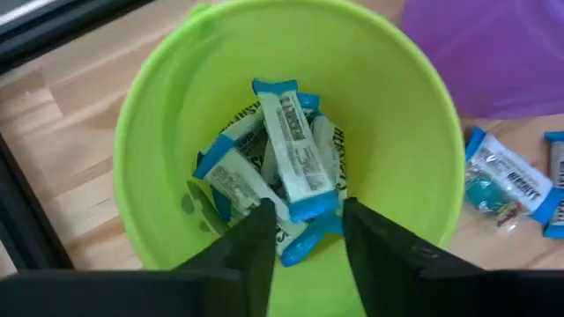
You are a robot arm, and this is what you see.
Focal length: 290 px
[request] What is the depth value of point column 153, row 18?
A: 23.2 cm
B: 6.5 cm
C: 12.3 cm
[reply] A: 23.2 cm
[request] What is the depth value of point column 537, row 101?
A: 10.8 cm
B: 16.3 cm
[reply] B: 16.3 cm
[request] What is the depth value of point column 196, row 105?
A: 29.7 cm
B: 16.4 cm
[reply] B: 16.4 cm
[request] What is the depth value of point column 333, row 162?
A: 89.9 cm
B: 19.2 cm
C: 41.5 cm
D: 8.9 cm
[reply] B: 19.2 cm
